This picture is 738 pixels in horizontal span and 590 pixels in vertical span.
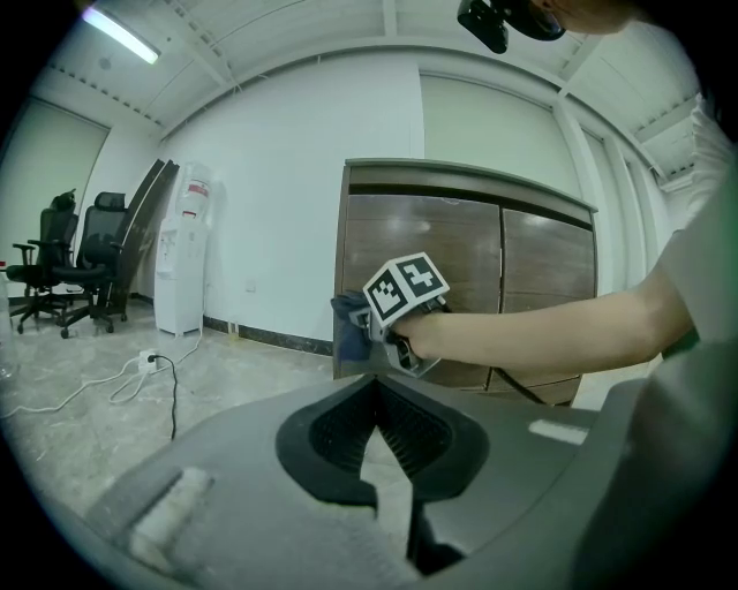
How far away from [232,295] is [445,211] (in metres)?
1.316

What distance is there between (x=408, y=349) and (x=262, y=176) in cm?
137.3

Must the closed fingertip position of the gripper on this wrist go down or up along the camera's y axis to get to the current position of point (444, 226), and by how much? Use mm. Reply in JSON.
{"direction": "up", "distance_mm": 195}

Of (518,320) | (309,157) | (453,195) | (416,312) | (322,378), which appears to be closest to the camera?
(518,320)

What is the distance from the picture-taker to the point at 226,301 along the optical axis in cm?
101.9

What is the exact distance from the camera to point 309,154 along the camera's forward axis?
2.968ft

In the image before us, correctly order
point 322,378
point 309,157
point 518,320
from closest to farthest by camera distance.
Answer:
1. point 518,320
2. point 322,378
3. point 309,157

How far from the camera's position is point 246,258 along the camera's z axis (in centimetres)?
98.1

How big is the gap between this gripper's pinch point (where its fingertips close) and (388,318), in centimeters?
11.0

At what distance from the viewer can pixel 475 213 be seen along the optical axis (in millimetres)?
338

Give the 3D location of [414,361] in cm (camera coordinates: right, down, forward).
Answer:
(6.4, 10.3, 24.0)

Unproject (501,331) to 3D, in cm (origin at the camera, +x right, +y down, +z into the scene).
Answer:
(14.6, 4.5, 16.6)

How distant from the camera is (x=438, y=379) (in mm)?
363

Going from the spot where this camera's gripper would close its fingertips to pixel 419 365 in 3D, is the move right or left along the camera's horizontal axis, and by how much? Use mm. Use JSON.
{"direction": "right", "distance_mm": 63}

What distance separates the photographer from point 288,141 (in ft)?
2.996

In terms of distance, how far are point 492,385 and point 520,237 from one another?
0.364 metres

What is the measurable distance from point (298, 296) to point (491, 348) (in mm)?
964

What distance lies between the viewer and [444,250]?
1.148 feet

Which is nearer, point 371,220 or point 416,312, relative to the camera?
point 416,312

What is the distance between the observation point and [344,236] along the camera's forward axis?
0.368 metres

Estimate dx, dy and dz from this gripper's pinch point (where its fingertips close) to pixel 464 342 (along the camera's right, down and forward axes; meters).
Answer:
(0.101, 0.007, 0.075)

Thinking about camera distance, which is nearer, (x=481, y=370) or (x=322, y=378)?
(x=481, y=370)

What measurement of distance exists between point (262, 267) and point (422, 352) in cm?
108.0

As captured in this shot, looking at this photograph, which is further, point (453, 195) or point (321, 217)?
point (321, 217)

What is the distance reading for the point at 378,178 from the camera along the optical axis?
0.355 m

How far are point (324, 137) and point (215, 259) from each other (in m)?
1.148

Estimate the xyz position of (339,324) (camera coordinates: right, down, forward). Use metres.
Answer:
(-0.065, 0.069, 0.354)
